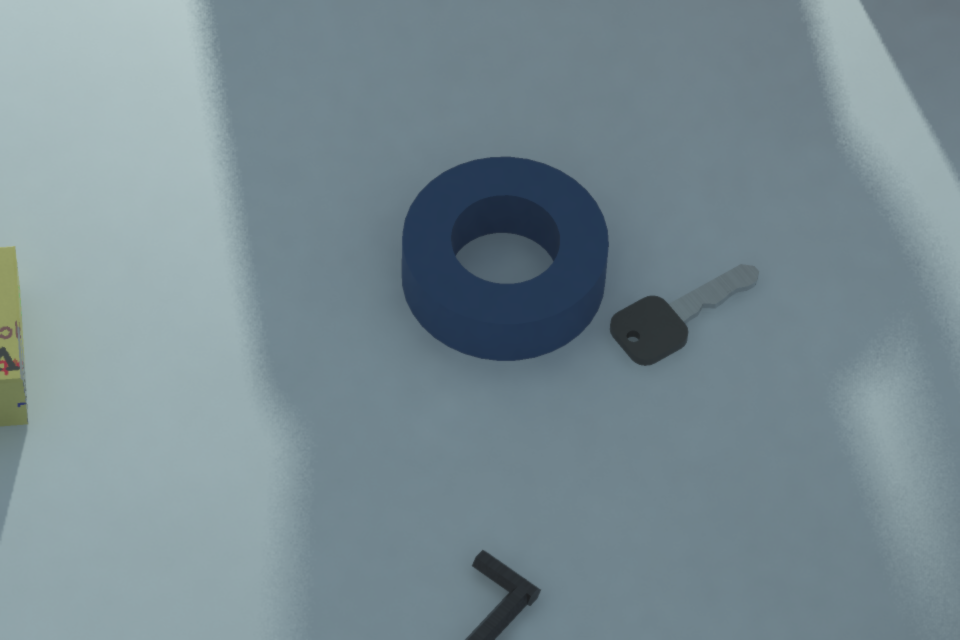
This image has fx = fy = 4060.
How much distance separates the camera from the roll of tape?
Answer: 46.2 inches
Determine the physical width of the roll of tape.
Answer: 2.3 inches
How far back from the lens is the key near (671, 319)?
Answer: 47.0 inches
